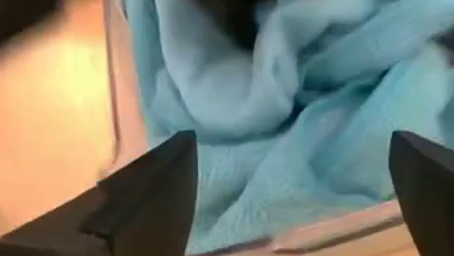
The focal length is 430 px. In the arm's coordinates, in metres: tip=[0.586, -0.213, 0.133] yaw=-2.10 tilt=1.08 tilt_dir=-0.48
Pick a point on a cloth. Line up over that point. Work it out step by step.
Cloth: at (294, 106)
Going straight down, the gripper lands at: (302, 235)
Error right in the image ~ 0.001 m
Error up in the image ~ 0.044 m
Image right, in the arm's axes = (cos(yaw), sin(yaw)) = (cos(-2.10), sin(-2.10)) = (-0.505, -0.863)
Image up, in the arm's axes = (-sin(yaw), cos(yaw)) = (0.863, -0.505)
Move = error right * image right + error up * image up = 0.001 * (-0.505, -0.863) + 0.044 * (0.863, -0.505) = (0.037, -0.023) m
Goal = tip + move = (0.586, -0.213) + (0.037, -0.023) = (0.623, -0.236) m
Length of the move = sqrt(0.037**2 + (-0.023)**2) = 0.044 m
Lined up before moving (within 0.02 m)? 0.044 >= 0.02, so no
